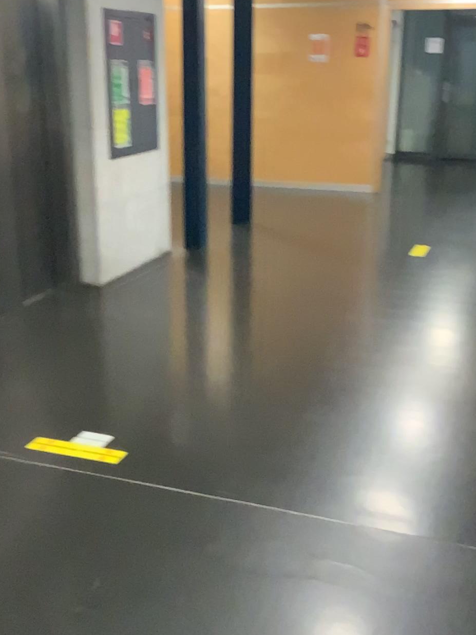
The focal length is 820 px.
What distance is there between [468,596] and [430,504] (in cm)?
52

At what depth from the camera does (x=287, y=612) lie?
2.30 m

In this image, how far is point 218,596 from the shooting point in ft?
7.77

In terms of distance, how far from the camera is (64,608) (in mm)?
2306

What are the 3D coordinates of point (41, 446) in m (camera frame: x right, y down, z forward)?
(-0.78, 0.51, 3.26)

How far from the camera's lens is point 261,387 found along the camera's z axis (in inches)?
153

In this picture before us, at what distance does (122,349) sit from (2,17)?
6.67 feet

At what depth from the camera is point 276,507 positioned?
2.86 metres

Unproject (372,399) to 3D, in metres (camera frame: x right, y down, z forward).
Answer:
(0.61, 0.37, 3.74)

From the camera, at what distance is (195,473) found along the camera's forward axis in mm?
3088

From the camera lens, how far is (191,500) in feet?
9.52

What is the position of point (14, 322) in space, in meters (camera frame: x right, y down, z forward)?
(-1.29, 0.03, 4.72)

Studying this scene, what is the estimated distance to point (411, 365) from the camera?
416 cm

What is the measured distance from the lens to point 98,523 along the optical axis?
2739 millimetres
